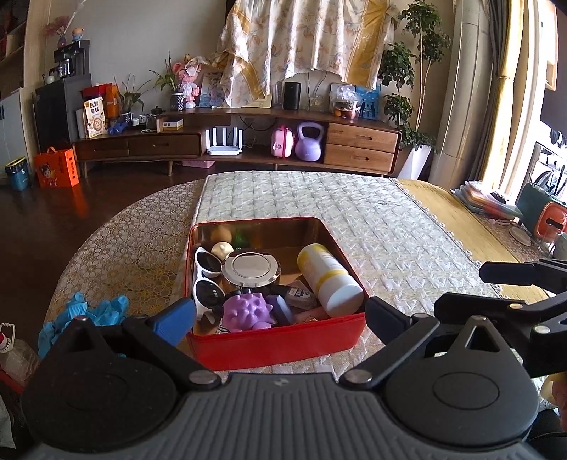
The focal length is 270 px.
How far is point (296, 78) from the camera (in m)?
1.700
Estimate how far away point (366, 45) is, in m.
1.452
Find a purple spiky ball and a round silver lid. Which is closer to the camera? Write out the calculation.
Purple spiky ball: pixel (247, 311), depth ≈ 24.4 cm
Round silver lid: pixel (250, 267), depth ≈ 32.5 cm
Compare the depths: 24.4 < 32.5
Closer to the camera: purple spiky ball
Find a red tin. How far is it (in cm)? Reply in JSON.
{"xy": [276, 339], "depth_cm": 22.2}
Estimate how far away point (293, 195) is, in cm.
57.4
